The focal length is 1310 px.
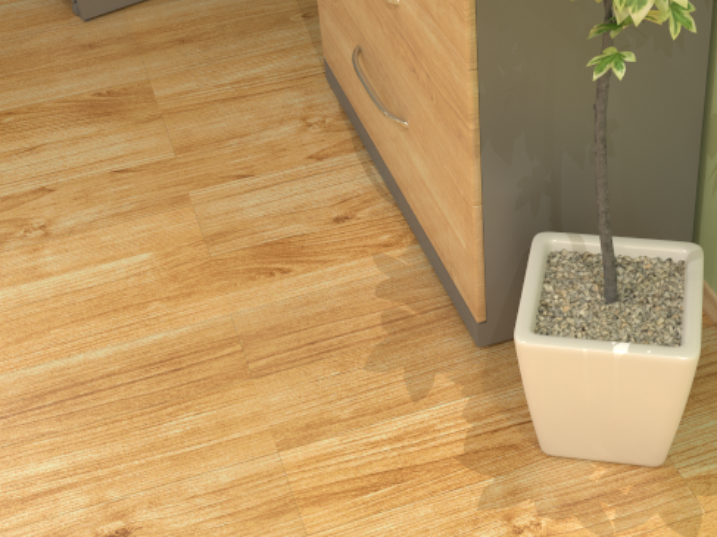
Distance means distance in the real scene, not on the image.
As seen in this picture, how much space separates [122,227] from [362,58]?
67cm

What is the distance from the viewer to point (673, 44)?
2.28 m

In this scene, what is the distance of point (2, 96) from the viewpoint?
3.51m

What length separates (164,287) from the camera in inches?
111

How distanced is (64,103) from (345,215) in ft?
3.08

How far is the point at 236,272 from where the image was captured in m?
2.85

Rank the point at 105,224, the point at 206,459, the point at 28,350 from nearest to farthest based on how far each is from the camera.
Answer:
the point at 206,459 < the point at 28,350 < the point at 105,224

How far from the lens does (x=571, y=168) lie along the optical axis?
93.8 inches

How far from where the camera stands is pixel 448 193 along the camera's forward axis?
2.51m

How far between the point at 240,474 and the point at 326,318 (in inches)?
17.1

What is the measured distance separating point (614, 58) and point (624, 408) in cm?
69

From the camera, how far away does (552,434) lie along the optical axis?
2.31 metres

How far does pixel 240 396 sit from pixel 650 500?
80cm

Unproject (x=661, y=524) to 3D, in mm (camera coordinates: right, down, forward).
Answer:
(517, 435, 2230)

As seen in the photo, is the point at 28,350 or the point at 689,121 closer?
the point at 689,121

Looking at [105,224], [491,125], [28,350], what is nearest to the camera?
[491,125]

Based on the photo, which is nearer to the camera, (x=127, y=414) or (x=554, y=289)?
(x=554, y=289)

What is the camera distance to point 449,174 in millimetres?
2464

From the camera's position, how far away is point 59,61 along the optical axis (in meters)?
3.63

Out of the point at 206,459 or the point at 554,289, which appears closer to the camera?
the point at 554,289

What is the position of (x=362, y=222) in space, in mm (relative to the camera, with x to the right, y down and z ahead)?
(10, -104, 2947)

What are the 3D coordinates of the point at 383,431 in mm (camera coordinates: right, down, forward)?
(47, 303, 2450)

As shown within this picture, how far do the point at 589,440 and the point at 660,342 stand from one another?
0.25 m
